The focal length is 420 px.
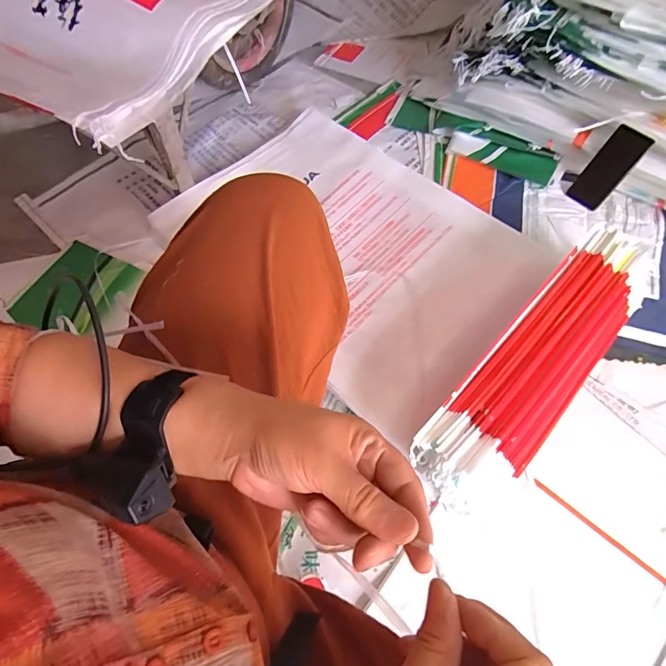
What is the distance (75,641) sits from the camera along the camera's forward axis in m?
0.188

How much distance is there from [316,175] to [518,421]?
69.6 centimetres

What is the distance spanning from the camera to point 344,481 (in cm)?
24.4

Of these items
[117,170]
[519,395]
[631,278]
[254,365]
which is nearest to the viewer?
[254,365]

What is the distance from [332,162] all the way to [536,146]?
0.482 meters

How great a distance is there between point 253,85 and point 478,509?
1.215 m

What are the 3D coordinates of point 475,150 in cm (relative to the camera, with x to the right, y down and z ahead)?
(34.4, -44.4, 103.5)

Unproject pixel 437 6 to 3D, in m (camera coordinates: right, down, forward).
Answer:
(0.323, -1.016, 1.315)

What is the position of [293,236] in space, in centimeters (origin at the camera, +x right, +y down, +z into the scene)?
(-3.7, -8.8, 38.7)

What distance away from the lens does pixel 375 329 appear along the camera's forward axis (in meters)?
0.801

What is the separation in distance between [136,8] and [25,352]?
64.3 centimetres

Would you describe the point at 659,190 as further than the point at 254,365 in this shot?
Yes

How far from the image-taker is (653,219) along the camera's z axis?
944 mm

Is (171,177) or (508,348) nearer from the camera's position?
(508,348)

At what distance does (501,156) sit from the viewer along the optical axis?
1.022m

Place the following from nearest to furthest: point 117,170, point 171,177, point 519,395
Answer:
point 519,395, point 171,177, point 117,170

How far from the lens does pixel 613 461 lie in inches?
28.63

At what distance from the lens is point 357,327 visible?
2.631ft

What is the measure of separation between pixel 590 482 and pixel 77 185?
1.233m

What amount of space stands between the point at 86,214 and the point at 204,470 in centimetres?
89.4

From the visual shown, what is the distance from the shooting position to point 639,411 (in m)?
0.755

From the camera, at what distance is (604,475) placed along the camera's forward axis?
719mm

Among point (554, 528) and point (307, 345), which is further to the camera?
point (554, 528)
